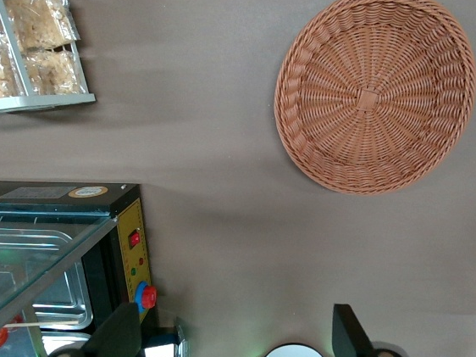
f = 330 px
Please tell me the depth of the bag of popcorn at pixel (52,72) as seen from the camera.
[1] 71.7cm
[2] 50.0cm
[2]
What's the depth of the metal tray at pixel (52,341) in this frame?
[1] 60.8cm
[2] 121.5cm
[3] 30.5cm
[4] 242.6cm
[1]
